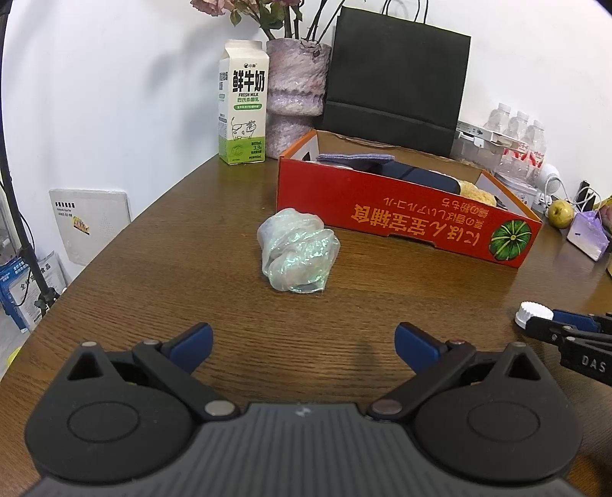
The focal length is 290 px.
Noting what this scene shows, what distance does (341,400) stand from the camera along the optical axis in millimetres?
151

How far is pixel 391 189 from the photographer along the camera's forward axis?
281 millimetres

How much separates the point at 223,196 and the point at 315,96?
0.861ft

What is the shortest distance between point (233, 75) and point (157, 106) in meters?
0.32

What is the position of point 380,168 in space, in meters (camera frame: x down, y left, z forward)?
(-0.117, -0.103, 0.369)

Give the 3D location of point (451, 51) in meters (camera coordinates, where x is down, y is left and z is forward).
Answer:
(-0.368, -0.267, 0.368)

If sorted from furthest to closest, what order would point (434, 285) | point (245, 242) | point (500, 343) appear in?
point (245, 242), point (434, 285), point (500, 343)

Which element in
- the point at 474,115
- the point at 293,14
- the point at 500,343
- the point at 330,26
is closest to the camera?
the point at 500,343

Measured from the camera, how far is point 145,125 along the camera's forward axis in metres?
0.61

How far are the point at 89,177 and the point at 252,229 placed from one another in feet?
2.54

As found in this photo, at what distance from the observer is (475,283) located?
261 millimetres

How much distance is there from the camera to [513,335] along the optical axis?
199 mm

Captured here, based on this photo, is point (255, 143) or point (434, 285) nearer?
point (434, 285)

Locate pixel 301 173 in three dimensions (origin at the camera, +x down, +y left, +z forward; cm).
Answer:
(-8.5, 0.3, 29.2)

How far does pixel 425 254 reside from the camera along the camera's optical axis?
297 millimetres

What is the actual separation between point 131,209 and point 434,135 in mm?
830

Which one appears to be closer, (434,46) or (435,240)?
(435,240)

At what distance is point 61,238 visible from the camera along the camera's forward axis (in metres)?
0.83

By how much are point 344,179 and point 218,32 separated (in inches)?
20.56

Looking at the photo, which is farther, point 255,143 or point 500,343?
point 255,143

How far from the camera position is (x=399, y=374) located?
0.17 meters

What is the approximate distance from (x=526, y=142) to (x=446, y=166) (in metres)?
0.31

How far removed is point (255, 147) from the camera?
1.603 ft
